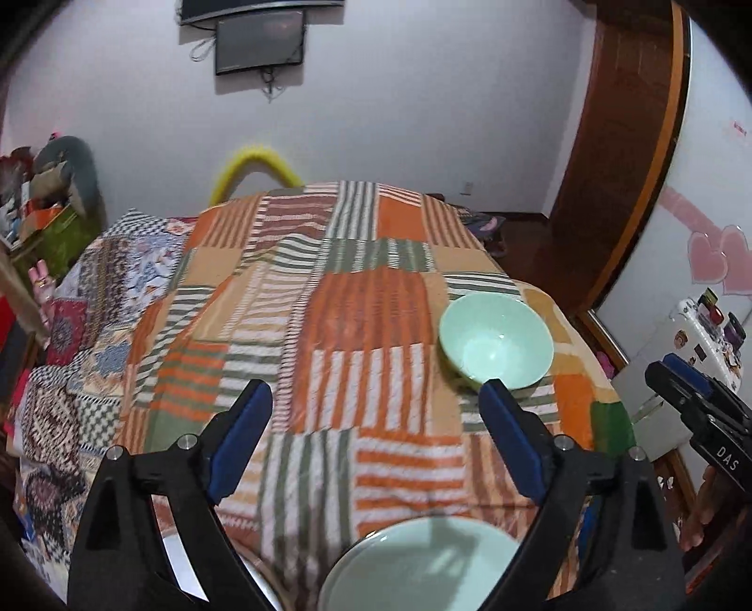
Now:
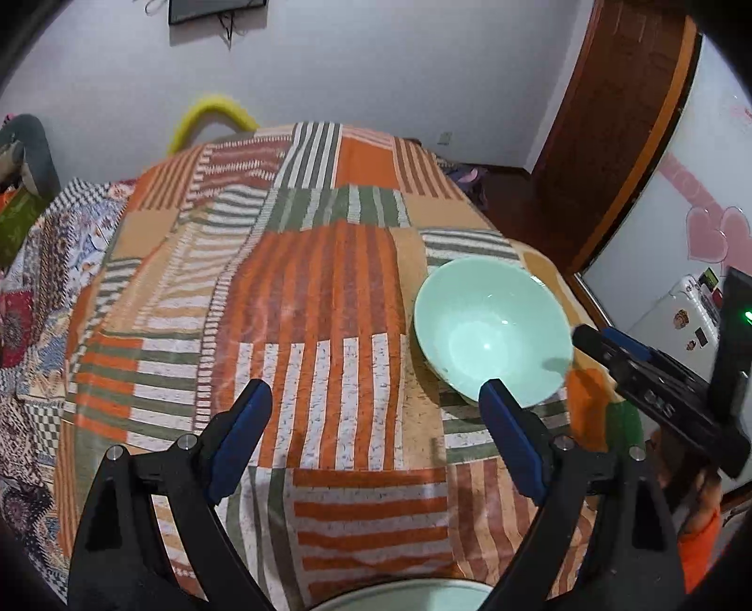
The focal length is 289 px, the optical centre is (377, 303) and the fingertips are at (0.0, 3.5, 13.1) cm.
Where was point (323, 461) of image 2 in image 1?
[377, 424]
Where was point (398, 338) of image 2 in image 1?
[429, 347]
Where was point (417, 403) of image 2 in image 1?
[441, 391]
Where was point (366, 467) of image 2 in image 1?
[406, 429]
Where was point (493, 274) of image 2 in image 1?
[498, 305]
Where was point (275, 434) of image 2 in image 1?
[342, 408]
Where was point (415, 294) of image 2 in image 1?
[439, 318]
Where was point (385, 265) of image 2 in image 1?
[419, 299]
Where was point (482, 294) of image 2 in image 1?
[489, 319]
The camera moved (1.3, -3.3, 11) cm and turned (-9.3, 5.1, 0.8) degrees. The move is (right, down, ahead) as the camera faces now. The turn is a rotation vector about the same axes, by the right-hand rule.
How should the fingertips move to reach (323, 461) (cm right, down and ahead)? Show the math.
In image 1: (377, 424)
Lens distortion: too large to triangulate
Depth by eye ≈ 16.8 cm
Right of the camera ≈ -3.5 cm
Down from the camera ≈ 10.4 cm
From the fingertips = (right, down, depth) - fingertips = (-3.5, 10.4, 16.8) - (0.0, 3.5, 13.1) = (-3.5, 6.9, 3.7) cm
Between the fingers? no
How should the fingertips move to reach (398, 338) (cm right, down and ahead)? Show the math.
In image 1: (429, 347)
Lens distortion: small
With the camera's turn undone = (429, 347) rotated by (9.3, -5.1, -0.8) degrees = (403, 299)
Disparity in y = 299 - 338 = -39 px
Pixels from centre = 299 - 303 = -4 px
Depth = (focal length * move down - pixels from centre * move ahead) / disparity = (289 * (-3.3) - (-4) * 11) / (-39) = (-953.7 - (-44)) / (-39) = -909.7 / (-39) = 23.3 cm
Right of the camera = (x - centre x) * depth / focal length = (398 - 377) * 23.3 / 289 = 1.7 cm
Down from the camera = (y - centre y) * depth / focal length = (338 - 303) * 23.3 / 289 = 2.8 cm
From the fingertips = (right, down, depth) - fingertips = (1.7, 2.8, 23.3) - (0.0, 3.5, 13.1) = (1.7, -0.7, 10.2) cm
Between the fingers? no
